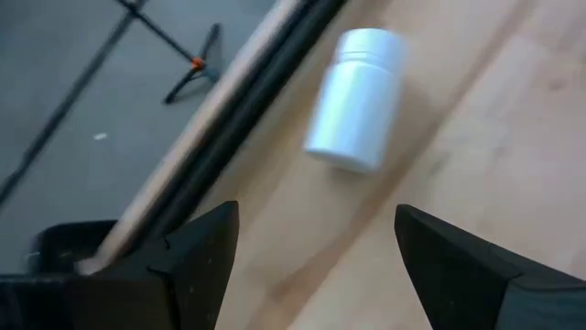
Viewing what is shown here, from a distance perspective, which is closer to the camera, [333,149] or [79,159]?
[333,149]

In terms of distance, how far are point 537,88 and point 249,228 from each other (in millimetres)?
183

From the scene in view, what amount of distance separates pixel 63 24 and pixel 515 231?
199.9cm

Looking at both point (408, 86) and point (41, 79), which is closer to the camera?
point (408, 86)

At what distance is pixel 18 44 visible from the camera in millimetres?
1548

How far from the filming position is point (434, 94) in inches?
6.80

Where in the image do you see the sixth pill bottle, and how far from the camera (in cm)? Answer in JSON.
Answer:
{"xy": [354, 99], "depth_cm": 14.8}

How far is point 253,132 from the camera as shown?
199 millimetres

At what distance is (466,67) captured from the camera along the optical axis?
6.71 inches

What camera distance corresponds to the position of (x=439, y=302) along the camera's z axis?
0.274 feet

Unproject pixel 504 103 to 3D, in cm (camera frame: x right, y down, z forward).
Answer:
(11.6, -3.6, 16.3)

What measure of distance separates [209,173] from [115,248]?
0.082 meters

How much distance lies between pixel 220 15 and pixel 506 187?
1.326 m

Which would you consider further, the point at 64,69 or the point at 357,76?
the point at 64,69

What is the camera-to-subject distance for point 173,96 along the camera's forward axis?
47.14 inches

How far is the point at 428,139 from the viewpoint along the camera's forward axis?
170 millimetres

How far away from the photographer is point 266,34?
0.207m

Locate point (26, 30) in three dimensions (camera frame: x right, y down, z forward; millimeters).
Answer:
(-1419, -725, 1550)
